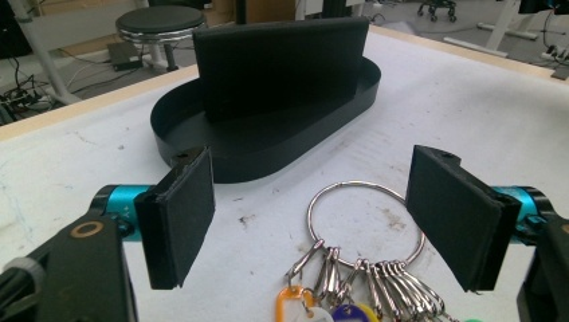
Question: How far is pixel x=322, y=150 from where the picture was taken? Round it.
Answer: Roughly 29 cm from the viewpoint.

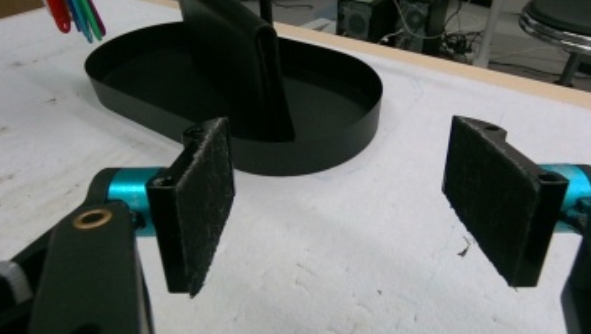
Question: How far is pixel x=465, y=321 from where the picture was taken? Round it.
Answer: Roughly 17 cm from the viewpoint.

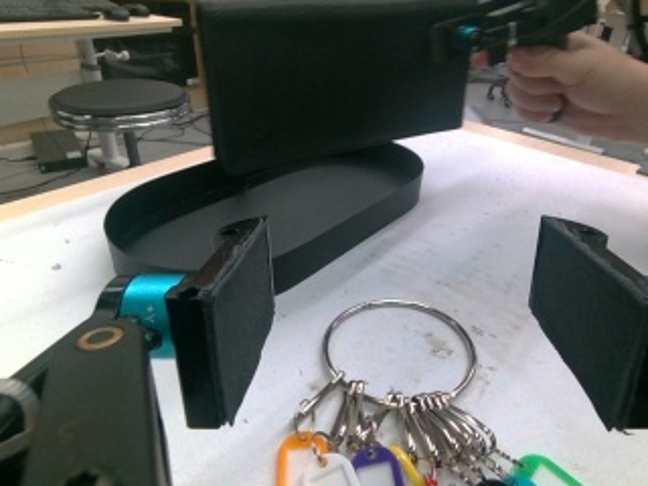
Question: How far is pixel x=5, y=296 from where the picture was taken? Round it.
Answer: Roughly 29 cm from the viewpoint.

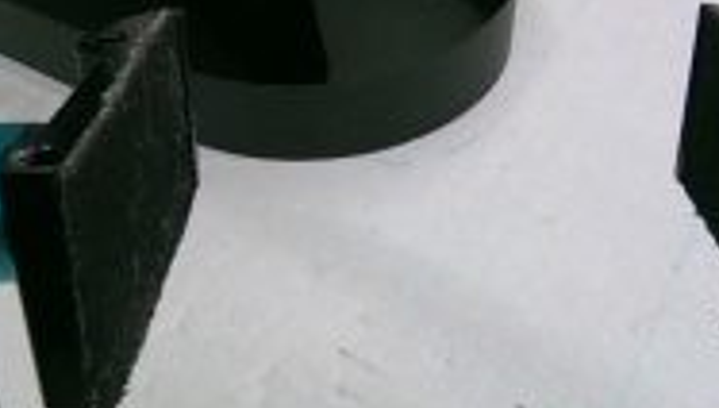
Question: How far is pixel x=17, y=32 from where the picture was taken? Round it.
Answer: Roughly 29 cm from the viewpoint.

